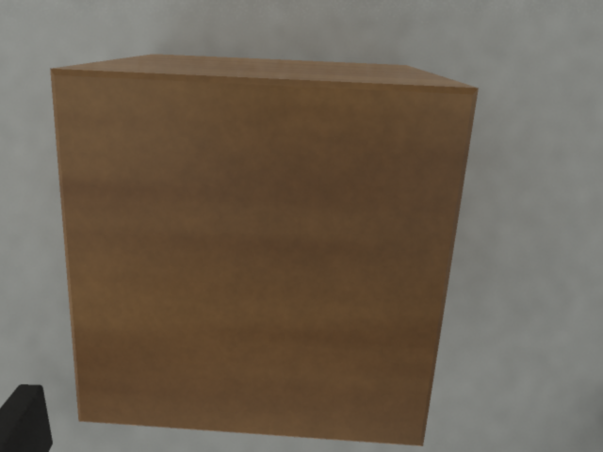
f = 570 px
Operator: Can you see whether the cube seen at (259, 241) or the spot at (40, 99) is farther from the camera?
Robot: spot at (40, 99)
Operator: distance from the spot at (501, 298) to the spot at (507, 141)? Give it in inches. Roughly is fine. Digits only.
Robot: 1
Operator: Depth estimate for the spot at (507, 141), please. Give it in inches. Roughly is fine. Digits only.
Robot: 4
Operator: what is distance of the spot at (323, 160) to the camera
Give it in inches. Roughly is fine. Digits only.
Robot: 2
Operator: Estimate the distance that separates the cube seen at (259, 241) and the spot at (502, 11). Give it in inches. Roughly is fine. Digits only.
Robot: 2
Operator: So how far is the spot at (40, 99) from the spot at (529, 107)? Give it in inches. Roughly is fine. Digits only.
Robot: 3
Operator: Quick one: depth of the spot at (412, 23)? Give it in inches. Roughly is fine. Digits only.
Robot: 3
